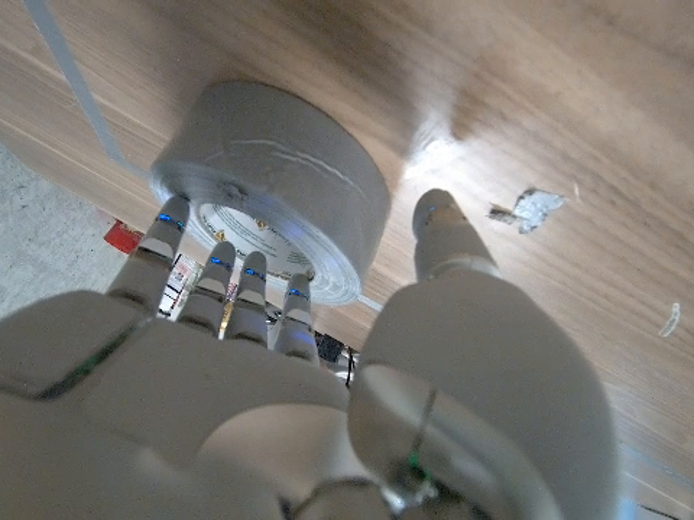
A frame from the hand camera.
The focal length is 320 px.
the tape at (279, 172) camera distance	13.8 centimeters
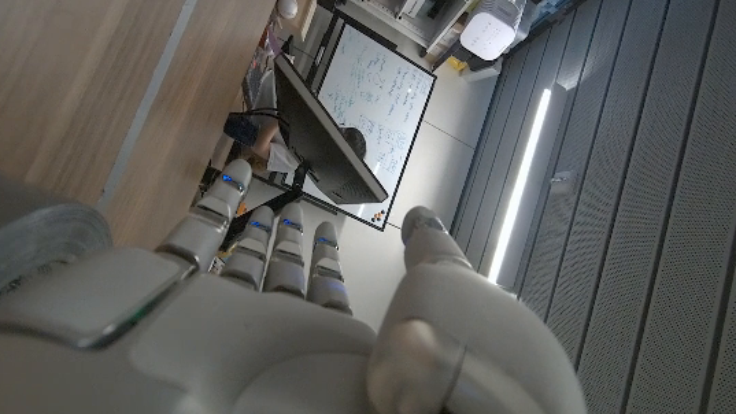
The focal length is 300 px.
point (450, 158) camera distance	264.4 centimeters
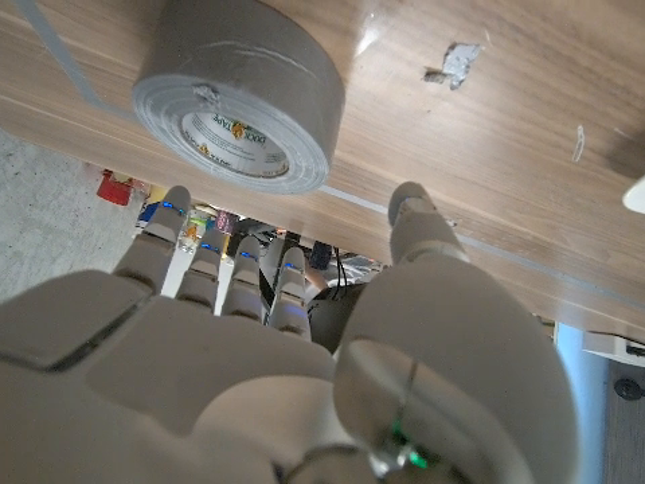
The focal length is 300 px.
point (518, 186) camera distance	26.8 centimeters
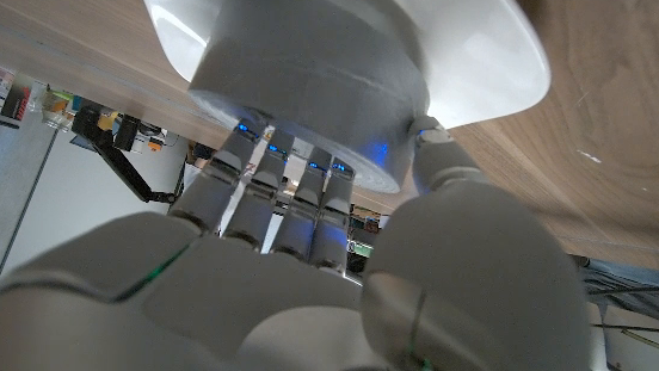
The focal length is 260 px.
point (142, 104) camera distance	46.3 centimeters
